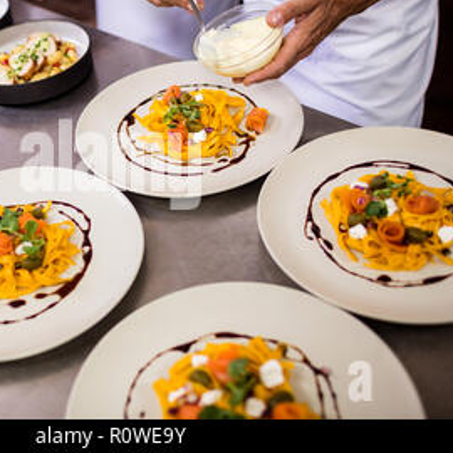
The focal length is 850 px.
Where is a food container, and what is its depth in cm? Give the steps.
Pixel: (239, 41)
Opposite edges: (198, 59), (281, 27)
Size in the image = sqrt((281 - 198)^2 + (59 - 27)^2) = 89 px
True size: about 9.9 cm
Depth = focal length * true size / size in the image = 850 * 9.9 / 89 = 94.6 cm
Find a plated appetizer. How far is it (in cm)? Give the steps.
Pixel: (232, 383)
Opposite edges: (153, 385), (289, 383)
Size in the image = sqrt((289 - 153)^2 + (385 - 383)^2) = 136 px
True size: about 11.4 cm
Depth = focal length * true size / size in the image = 850 * 11.4 / 136 = 71.2 cm
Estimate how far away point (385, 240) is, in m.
0.80
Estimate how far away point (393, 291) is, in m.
0.78
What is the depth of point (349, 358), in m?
0.73
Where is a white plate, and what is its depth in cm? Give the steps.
Pixel: (242, 316)
Opposite edges: (91, 353), (400, 363)
Size in the image = sqrt((400 - 91)^2 + (363 - 353)^2) = 309 px
True size: about 27.4 cm
Depth = focal length * true size / size in the image = 850 * 27.4 / 309 = 75.4 cm
